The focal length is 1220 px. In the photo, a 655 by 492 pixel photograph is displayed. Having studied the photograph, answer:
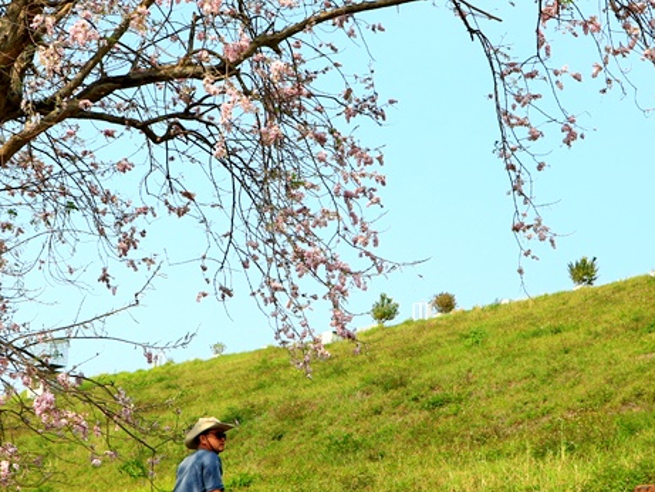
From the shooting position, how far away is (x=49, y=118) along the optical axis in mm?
11679

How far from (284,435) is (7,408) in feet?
41.3

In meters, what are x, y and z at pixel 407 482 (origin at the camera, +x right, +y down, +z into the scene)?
(1.15, 3.42, 17.58)

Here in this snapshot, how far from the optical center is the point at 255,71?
12915 millimetres

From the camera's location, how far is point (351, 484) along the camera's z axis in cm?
1833

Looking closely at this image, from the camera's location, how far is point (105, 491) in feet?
73.6

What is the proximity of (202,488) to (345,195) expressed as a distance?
13.6 feet

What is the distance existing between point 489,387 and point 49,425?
12.4 m

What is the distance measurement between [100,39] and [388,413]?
13.5 m

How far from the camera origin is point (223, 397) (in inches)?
1069

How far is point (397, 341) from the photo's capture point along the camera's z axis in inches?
1146

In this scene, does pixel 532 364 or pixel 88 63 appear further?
pixel 532 364

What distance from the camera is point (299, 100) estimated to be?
13813 mm

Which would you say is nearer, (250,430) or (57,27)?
(57,27)

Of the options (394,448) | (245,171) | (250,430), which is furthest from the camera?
(250,430)

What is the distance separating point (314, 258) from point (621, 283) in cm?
1702

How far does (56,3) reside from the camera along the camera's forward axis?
12437 millimetres

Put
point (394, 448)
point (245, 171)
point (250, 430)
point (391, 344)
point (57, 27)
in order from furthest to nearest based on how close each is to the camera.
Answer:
point (391, 344), point (250, 430), point (394, 448), point (245, 171), point (57, 27)

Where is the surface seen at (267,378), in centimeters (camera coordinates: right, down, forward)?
(-138, 307, 2809)

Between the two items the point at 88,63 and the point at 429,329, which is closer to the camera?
the point at 88,63

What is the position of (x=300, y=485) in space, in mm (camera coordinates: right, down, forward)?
(-421, 3727, 18935)

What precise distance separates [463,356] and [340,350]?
5.20 meters

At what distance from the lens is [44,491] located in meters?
23.2
